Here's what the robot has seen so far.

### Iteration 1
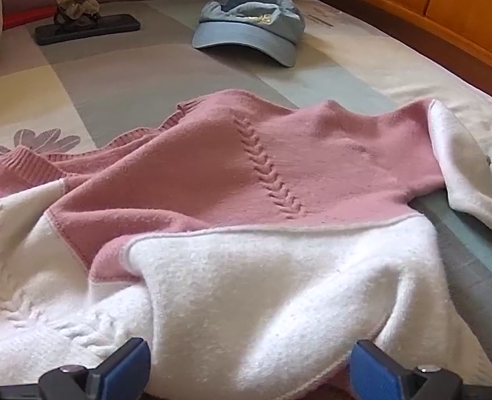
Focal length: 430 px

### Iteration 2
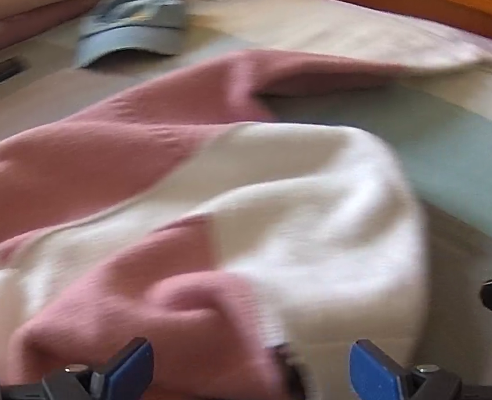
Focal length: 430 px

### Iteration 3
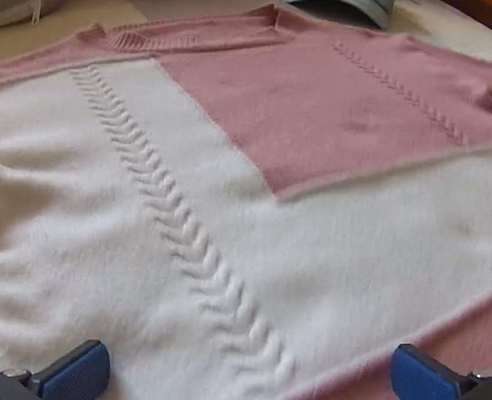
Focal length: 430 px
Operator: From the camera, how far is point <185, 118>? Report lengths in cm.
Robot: 26.9 centimeters.
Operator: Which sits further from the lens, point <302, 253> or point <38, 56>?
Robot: Point <38, 56>.
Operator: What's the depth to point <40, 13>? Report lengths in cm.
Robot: 42.1 centimeters.
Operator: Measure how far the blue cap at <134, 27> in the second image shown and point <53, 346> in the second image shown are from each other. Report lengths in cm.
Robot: 49.9 centimeters.
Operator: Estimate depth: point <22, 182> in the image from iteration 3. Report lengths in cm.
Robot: 20.0 centimeters.
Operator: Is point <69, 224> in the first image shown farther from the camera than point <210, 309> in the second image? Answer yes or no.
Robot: Yes.
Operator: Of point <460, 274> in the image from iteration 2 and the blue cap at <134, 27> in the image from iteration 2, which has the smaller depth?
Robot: Point <460, 274> in the image from iteration 2.
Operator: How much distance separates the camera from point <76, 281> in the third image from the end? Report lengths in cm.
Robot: 25.3 centimeters.
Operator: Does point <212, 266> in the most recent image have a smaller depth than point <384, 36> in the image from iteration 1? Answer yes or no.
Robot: Yes.
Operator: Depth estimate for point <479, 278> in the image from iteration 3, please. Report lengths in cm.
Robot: 19.3 centimeters.
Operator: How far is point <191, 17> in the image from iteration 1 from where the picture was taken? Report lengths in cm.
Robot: 70.8 centimeters.
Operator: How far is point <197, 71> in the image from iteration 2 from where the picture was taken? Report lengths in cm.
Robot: 37.6 centimeters.
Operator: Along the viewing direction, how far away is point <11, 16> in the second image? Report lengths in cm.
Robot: 66.9 centimeters.
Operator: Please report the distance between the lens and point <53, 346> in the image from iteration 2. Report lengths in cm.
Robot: 17.5 centimeters.
